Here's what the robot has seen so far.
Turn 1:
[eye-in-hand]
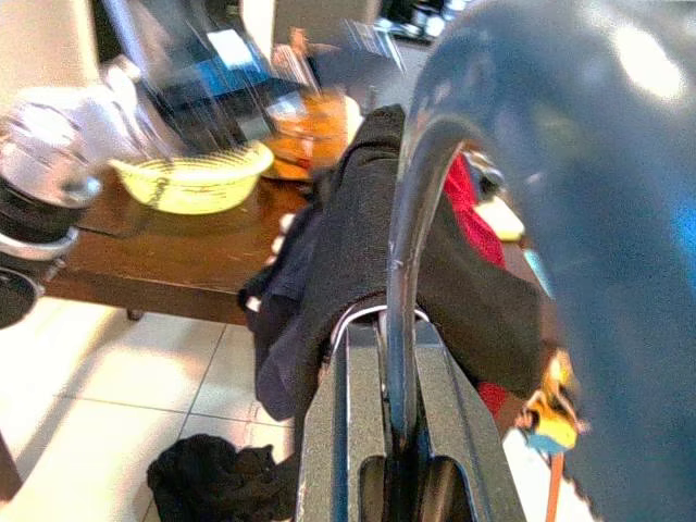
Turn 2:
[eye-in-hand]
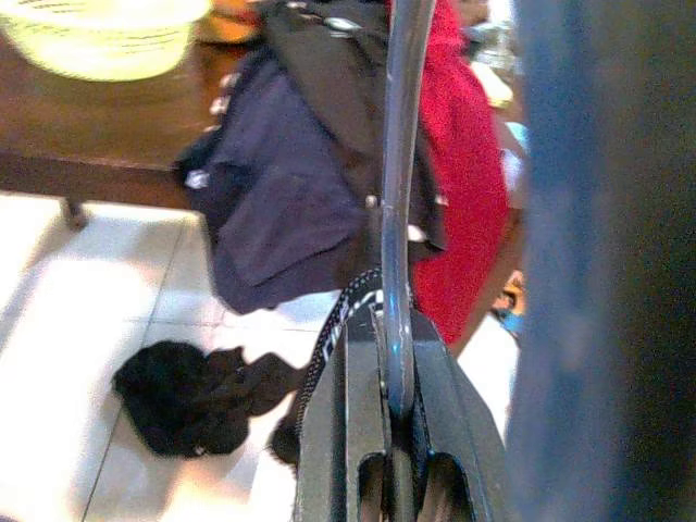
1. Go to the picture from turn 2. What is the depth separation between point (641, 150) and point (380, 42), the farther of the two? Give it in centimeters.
42cm
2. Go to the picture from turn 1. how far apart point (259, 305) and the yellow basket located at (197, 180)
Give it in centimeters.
26cm
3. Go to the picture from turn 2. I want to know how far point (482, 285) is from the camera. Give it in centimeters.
65cm
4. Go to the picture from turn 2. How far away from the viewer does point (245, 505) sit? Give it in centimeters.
84cm
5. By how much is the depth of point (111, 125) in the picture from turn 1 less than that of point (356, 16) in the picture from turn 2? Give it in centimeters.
23cm
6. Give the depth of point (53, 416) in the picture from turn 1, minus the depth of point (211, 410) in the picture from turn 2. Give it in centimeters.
14cm
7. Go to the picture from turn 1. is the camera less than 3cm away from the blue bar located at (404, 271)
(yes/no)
no
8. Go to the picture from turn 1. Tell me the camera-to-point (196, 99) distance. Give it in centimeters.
22cm
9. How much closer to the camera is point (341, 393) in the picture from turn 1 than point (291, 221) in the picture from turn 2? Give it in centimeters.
39cm
